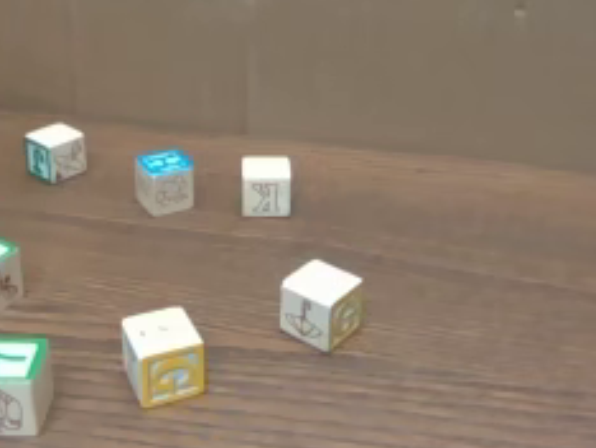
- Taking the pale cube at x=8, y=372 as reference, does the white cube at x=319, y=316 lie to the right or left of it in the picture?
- Right.
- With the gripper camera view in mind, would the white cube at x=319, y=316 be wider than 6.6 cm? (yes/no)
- No.
